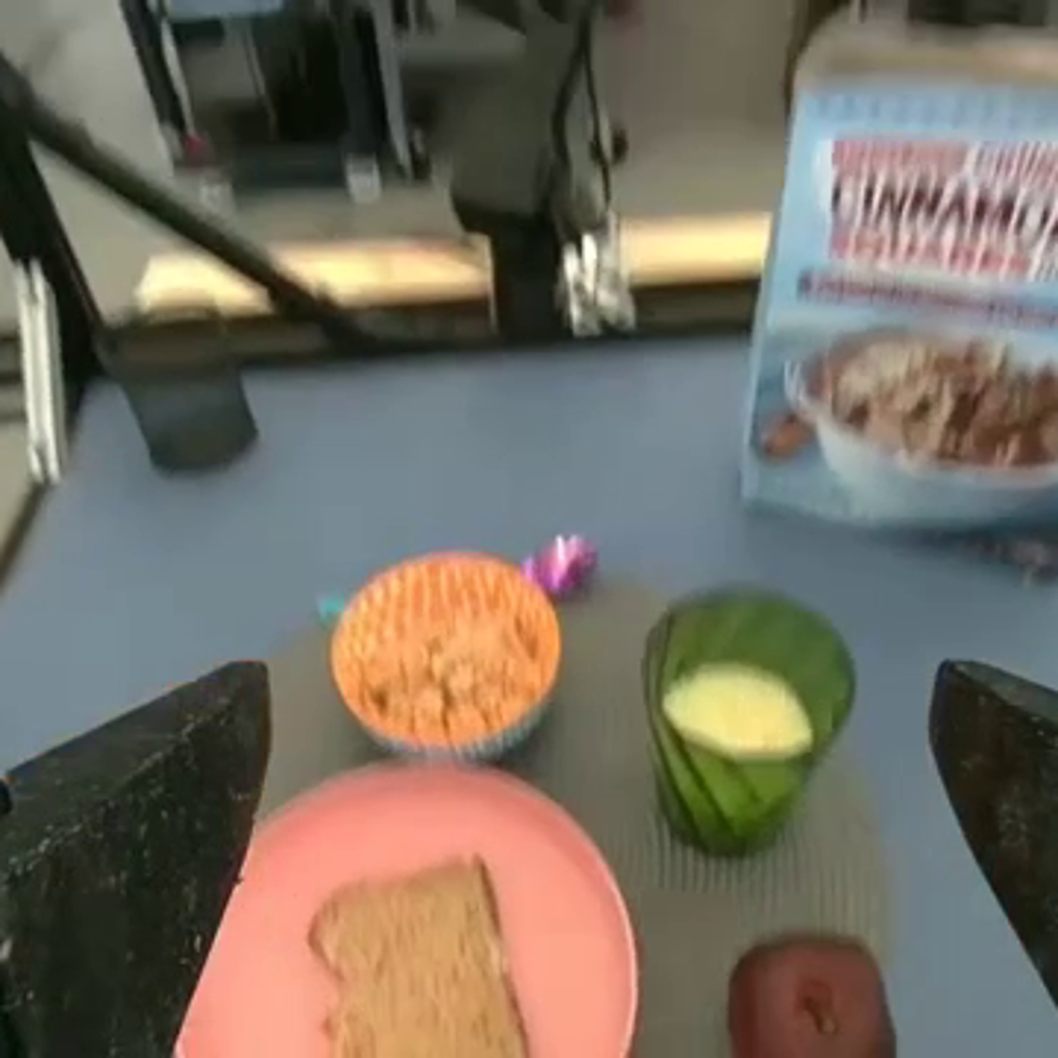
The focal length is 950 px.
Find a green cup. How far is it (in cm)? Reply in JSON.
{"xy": [727, 794], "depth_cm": 40.2}
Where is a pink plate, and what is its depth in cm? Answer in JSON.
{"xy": [401, 818], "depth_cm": 47.0}
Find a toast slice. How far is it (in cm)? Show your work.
Pixel: (407, 930)
Edge pixels: (340, 989), (504, 955)
Apparent size = √((504 - 340)² + (989 - 955)²) = 167 px
Real size ≈ 7.3 cm
Distance = focal length · real size / apparent size = 950 · 7.3 / 167 = 41.5 cm
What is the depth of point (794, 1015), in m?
0.344
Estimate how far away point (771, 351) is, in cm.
53.6
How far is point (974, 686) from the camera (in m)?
0.099
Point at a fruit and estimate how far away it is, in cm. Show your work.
Pixel: (806, 1009)
Edge pixels: (730, 996), (883, 996)
Apparent size = 883 - 730 = 153 px
Real size ≈ 5.6 cm
Distance = focal length · real size / apparent size = 950 · 5.6 / 153 = 34.8 cm
